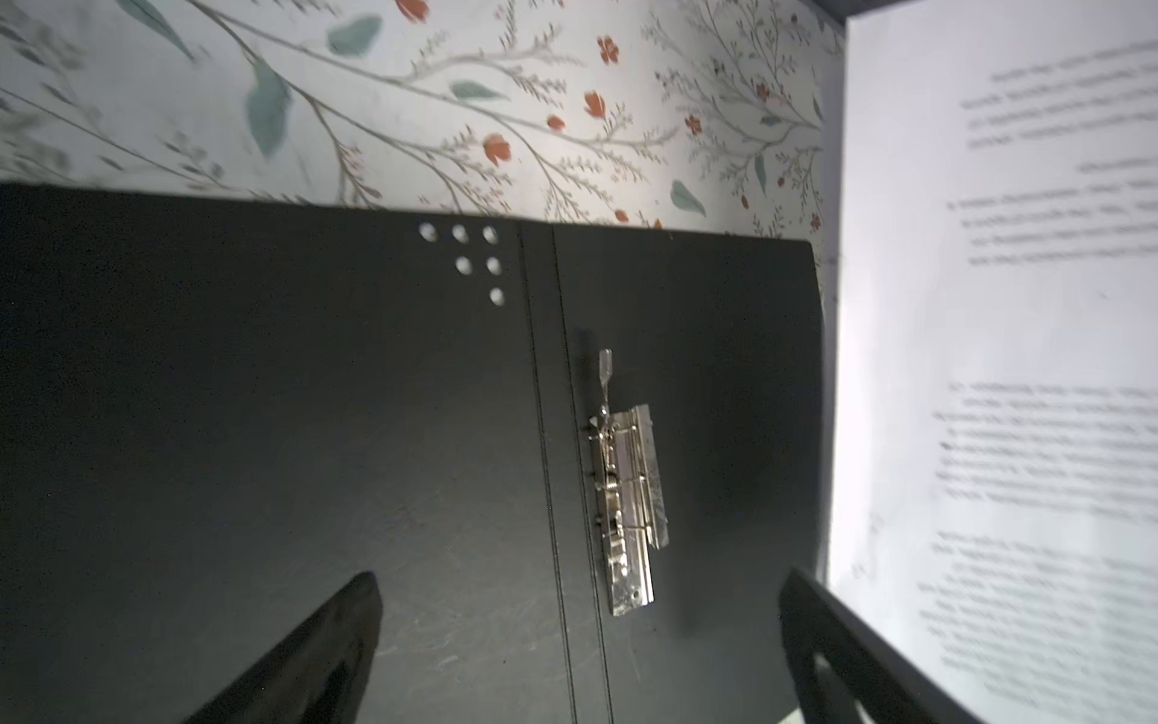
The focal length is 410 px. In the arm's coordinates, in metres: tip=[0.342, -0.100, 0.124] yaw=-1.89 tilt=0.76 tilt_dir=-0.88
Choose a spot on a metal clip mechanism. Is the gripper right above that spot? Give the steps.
Metal clip mechanism: pixel (633, 521)
Where the gripper would land: (470, 514)
Gap right in the picture ~ 0.091 m
Gap up in the picture ~ -0.012 m
Picture right, in the arm's axes = (cos(yaw), sin(yaw)) = (cos(-1.89), sin(-1.89)) = (-0.314, -0.949)
Picture up, in the arm's axes = (-sin(yaw), cos(yaw)) = (0.949, -0.314)
Move = gap right * picture right + gap up * picture up = 0.091 * (-0.314, -0.949) + (-0.012) * (0.949, -0.314) = (-0.040, -0.083) m
Goal = tip + move = (0.342, -0.100) + (-0.040, -0.083) = (0.302, -0.183) m
Length of the move = sqrt((-0.040)**2 + (-0.083)**2) = 0.092 m
Lined up (within 0.02 m)? 0.092 >= 0.02, so no
